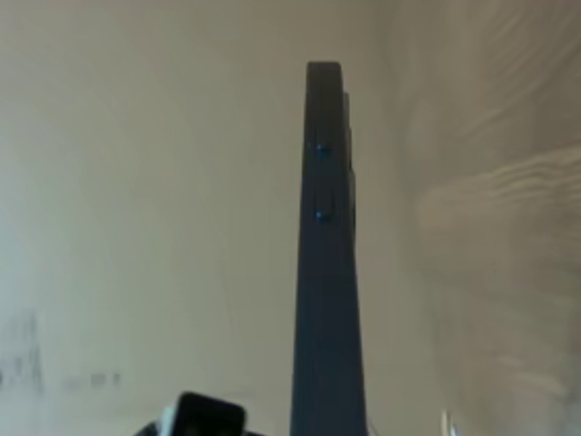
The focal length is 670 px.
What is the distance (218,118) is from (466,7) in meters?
0.415

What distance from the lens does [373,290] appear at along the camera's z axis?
2.863 feet

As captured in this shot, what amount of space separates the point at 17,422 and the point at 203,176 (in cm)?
37.1

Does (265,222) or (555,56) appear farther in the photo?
(265,222)

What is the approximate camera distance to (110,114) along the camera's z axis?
0.871 m

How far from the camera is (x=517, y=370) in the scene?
53.7 centimetres

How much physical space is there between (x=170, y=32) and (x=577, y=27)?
2.072 feet

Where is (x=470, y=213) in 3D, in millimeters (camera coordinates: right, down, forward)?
(167, -4, 610)

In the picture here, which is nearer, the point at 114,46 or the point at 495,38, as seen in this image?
the point at 495,38

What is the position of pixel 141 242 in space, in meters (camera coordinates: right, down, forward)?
(-0.182, 0.032, 0.852)

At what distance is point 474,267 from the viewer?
62.1 cm

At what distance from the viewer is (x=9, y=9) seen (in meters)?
0.882

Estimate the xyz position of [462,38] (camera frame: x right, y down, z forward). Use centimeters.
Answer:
(14.3, -14.9, 55.3)

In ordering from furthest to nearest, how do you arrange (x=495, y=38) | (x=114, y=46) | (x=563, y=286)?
(x=114, y=46)
(x=495, y=38)
(x=563, y=286)

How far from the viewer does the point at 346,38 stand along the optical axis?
0.913m

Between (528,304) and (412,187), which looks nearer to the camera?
(528,304)

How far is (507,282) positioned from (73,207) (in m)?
0.551

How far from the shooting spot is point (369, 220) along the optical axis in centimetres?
88.2

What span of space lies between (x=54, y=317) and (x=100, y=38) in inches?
13.93

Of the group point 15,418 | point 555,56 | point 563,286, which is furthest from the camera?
point 15,418

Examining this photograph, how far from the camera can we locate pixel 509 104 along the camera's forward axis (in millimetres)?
470

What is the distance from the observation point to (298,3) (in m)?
0.911

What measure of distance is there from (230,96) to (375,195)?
22.7 cm
